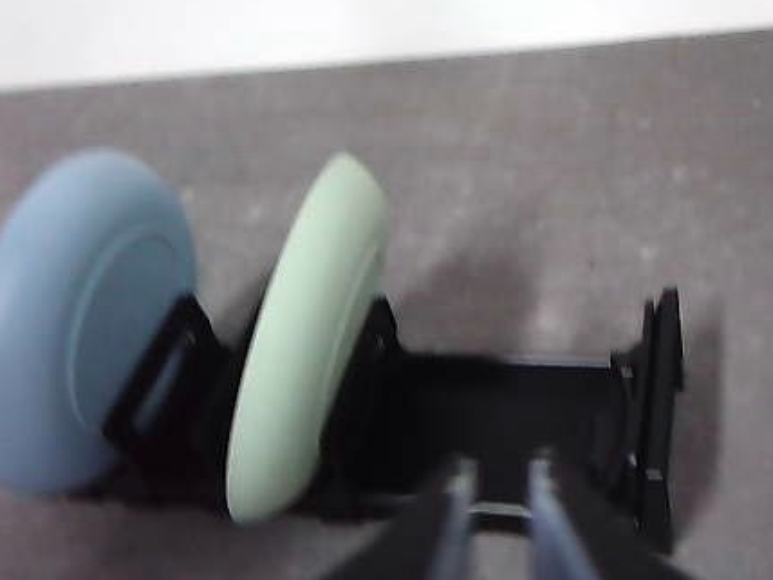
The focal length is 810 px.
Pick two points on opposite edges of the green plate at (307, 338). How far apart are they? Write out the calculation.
Physical size ~ 18.0 cm
Opposite edges: (241, 521), (366, 166)
Apparent size = sqrt((366 - 241)**2 + (521 - 166)**2) = 376 px
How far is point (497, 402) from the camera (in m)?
0.500
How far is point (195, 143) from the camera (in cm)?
77.8
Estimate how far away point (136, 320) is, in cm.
47.4
